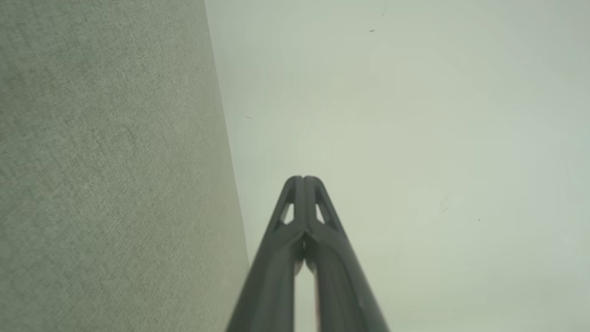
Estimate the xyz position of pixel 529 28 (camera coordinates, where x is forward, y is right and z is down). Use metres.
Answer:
(0.477, 0.384, -0.225)

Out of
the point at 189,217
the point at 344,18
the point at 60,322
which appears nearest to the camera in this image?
the point at 60,322

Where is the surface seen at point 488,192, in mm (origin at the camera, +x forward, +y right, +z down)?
(614, 407, 56)

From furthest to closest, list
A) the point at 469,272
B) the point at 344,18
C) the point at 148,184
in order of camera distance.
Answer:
the point at 469,272, the point at 344,18, the point at 148,184

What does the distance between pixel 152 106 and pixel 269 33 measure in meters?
0.383

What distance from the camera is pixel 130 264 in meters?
0.203

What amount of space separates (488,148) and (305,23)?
1.389ft

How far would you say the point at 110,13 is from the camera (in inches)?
7.16

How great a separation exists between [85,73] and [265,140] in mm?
505

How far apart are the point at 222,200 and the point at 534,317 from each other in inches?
35.42

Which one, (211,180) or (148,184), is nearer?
(148,184)

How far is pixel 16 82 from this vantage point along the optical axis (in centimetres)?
12.5

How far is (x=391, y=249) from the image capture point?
70.3 centimetres

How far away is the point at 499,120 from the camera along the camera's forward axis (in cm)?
54.9

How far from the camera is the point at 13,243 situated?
12.4 cm

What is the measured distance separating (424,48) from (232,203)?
1.416 ft

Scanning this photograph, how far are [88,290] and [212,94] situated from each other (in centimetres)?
28.0

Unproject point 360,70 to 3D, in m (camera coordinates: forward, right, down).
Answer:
(0.570, 0.124, -0.183)

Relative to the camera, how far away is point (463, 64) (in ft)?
1.703

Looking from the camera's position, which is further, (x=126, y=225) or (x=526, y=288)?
(x=526, y=288)

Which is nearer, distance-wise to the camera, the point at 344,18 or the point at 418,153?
the point at 344,18

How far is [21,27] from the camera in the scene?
0.126m

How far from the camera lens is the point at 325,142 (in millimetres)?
648
